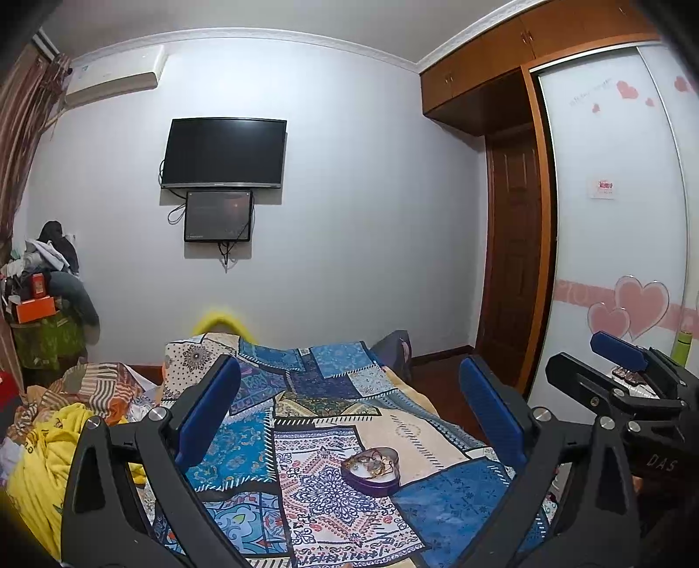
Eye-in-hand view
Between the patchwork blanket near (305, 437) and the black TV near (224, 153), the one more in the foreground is the patchwork blanket.
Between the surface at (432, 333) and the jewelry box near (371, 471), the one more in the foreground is the jewelry box near (371, 471).
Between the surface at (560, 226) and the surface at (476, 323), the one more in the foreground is the surface at (560, 226).
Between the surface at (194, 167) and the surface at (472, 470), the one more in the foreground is the surface at (472, 470).
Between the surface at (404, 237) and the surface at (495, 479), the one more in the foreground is the surface at (495, 479).
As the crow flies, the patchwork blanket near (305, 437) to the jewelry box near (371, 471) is 6.2 in.
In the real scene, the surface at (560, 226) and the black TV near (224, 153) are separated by 71.1 in, point to point.
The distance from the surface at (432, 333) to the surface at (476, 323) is 19.4 in.
